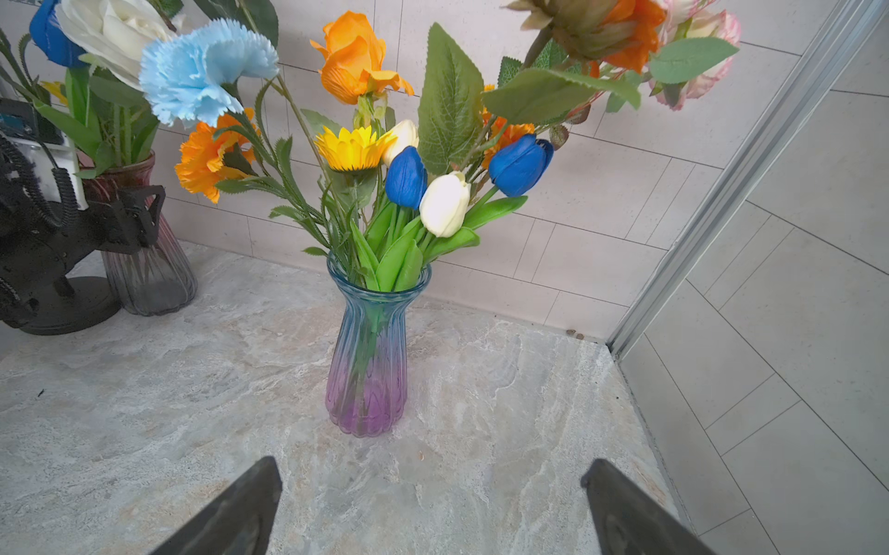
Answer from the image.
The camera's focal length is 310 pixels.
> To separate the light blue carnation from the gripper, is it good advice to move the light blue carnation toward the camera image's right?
No.
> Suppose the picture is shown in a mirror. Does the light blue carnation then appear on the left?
No.
